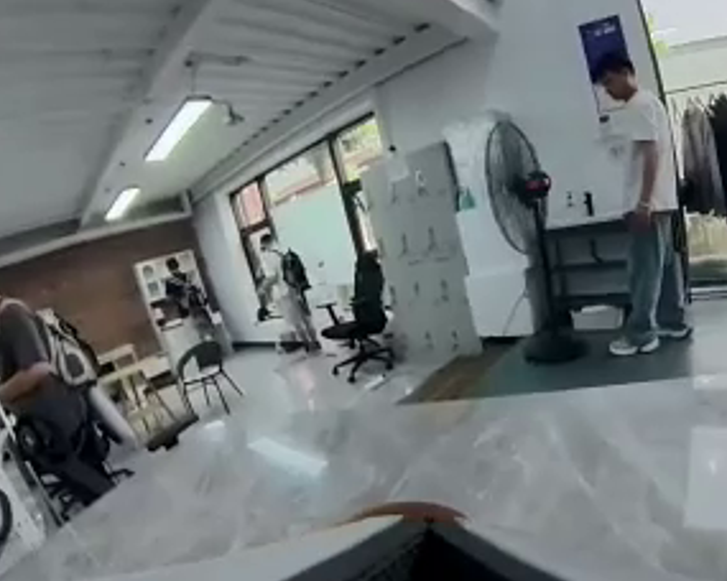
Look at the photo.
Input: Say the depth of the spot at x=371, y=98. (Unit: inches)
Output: Approximately 145.8 in.
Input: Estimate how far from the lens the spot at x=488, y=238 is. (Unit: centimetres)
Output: 274.9 cm, roughly.
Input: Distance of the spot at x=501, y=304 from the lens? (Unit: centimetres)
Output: That's 273.4 cm.
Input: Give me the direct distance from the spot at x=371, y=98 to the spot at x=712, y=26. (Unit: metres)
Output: Roughly 2.995 m.
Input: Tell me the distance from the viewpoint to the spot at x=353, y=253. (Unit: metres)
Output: That's 4.749 m.
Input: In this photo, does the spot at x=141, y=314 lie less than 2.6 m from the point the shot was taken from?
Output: No.
